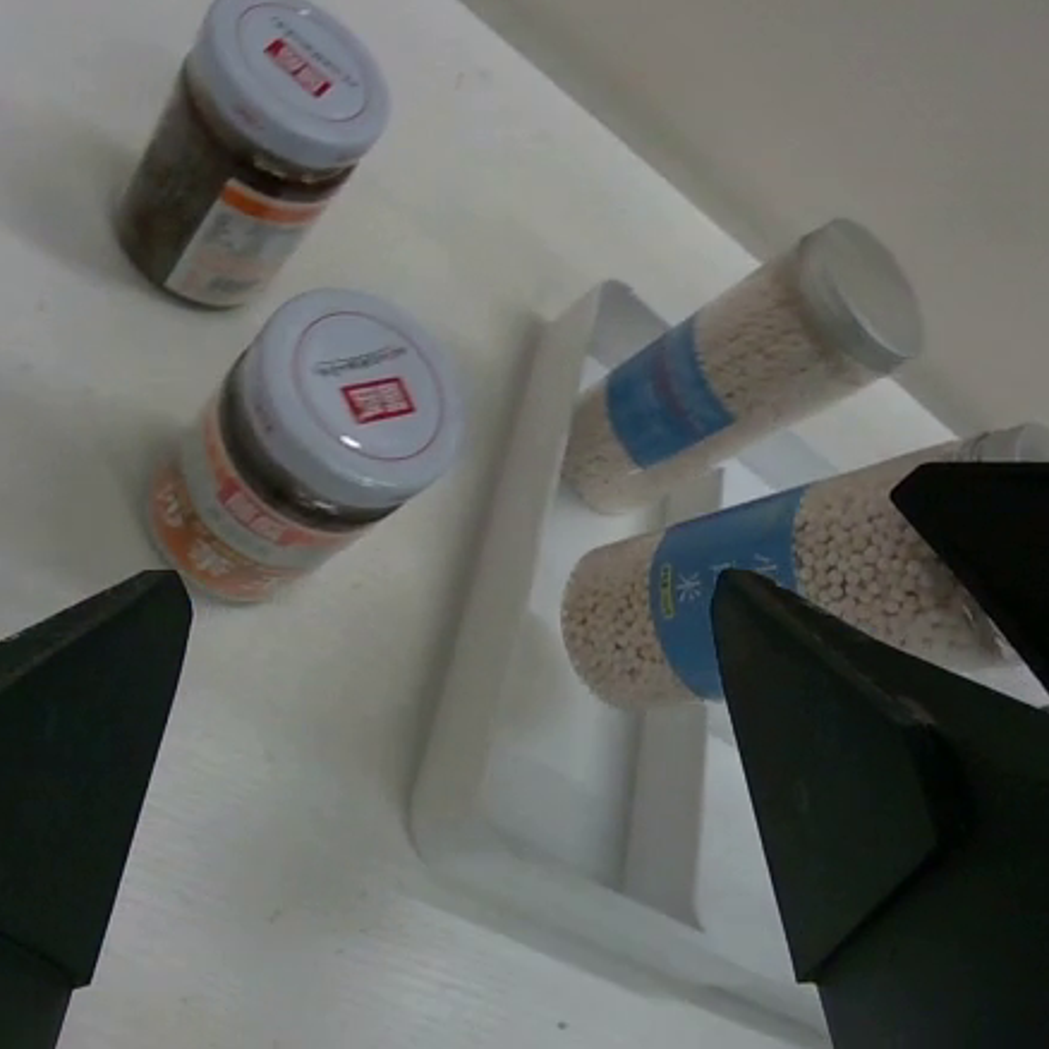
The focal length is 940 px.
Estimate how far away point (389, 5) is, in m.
0.493
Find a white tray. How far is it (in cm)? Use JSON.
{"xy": [592, 820], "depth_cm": 35.0}
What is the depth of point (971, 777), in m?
0.071
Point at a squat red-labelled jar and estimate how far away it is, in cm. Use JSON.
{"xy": [331, 425], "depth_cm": 23.5}
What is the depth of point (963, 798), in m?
0.072
